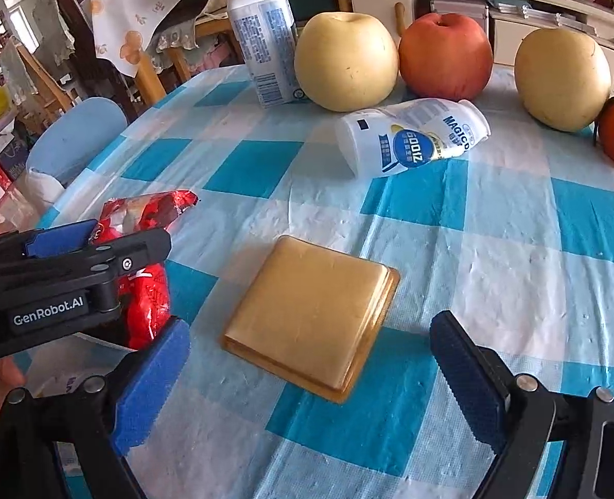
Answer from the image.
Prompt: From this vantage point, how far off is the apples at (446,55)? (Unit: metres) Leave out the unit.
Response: 0.169

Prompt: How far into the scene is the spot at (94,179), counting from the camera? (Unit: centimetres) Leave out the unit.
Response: 26.1

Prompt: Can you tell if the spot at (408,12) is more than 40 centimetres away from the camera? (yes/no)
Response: Yes.

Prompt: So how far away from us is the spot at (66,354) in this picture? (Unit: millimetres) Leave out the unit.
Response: 145

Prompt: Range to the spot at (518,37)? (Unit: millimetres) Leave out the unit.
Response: 741

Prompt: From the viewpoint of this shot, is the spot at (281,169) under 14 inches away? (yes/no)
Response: Yes.

